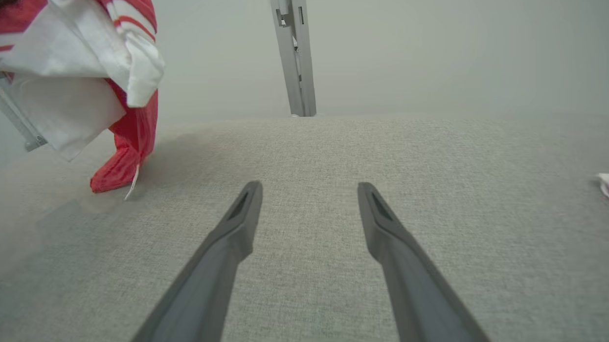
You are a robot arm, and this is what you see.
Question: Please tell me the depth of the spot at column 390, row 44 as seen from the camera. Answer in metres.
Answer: About 0.548 m

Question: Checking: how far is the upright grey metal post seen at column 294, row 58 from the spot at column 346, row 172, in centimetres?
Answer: About 46.5 cm

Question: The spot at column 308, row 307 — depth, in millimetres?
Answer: About 151 mm

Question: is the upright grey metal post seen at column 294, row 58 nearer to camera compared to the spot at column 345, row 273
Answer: No

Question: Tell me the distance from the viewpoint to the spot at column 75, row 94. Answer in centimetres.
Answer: About 19.3 cm

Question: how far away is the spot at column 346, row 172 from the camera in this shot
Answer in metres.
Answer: About 0.245 m

